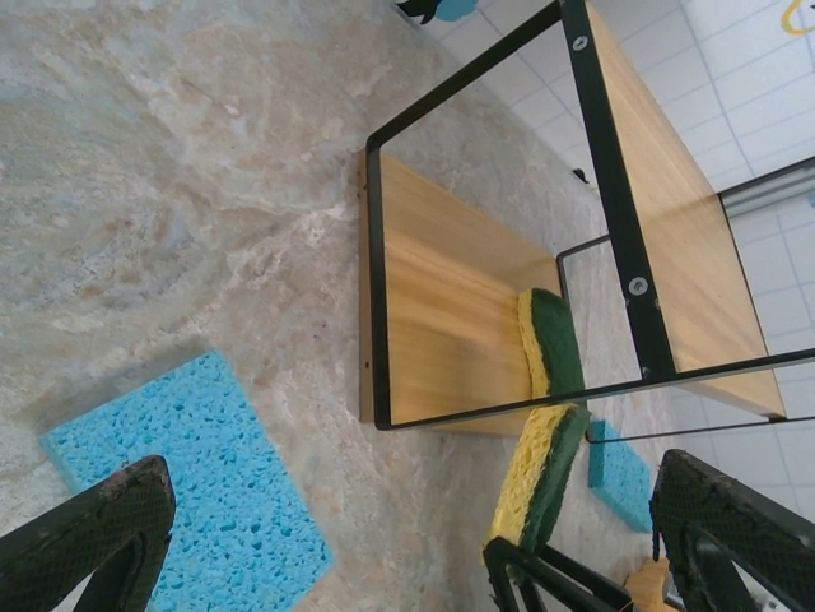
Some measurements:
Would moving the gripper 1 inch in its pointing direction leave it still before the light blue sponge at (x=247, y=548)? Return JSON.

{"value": true}

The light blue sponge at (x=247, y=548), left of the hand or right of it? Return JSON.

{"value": "left"}

